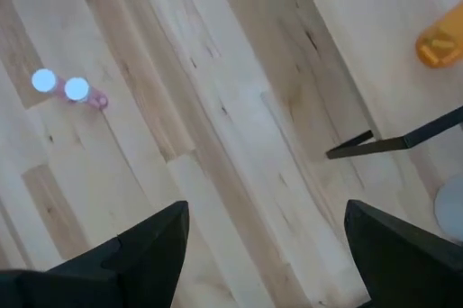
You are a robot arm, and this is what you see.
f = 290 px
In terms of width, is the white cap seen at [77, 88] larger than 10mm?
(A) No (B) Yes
B

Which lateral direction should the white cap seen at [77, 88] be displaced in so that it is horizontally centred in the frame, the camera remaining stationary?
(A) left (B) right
B

